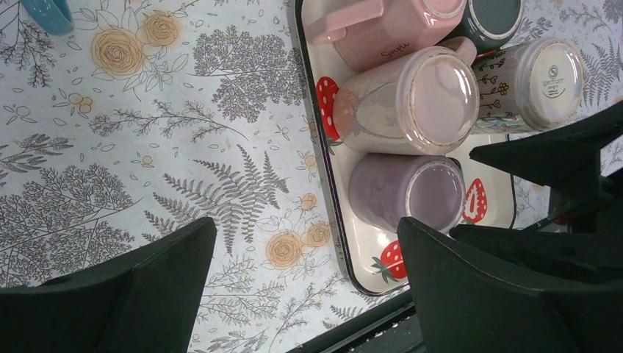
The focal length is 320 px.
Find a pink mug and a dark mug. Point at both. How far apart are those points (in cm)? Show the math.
Pink mug: pixel (379, 29), depth ≈ 26.5 cm
Dark mug: pixel (491, 16), depth ≈ 29.3 cm
Offset across the image ≈ 11.4 cm
Depth offset = 29.3 - 26.5 = 2.8 cm
Total distance = √(offset across the image² + depth offset²) = √(11.4² + 2.8²) = 11.7 cm
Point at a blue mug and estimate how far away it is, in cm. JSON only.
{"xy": [48, 16], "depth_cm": 18.5}
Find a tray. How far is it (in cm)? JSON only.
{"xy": [489, 198], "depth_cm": 43.3}
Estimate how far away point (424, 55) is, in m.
0.237
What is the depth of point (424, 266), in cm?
11.7
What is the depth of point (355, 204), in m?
0.345
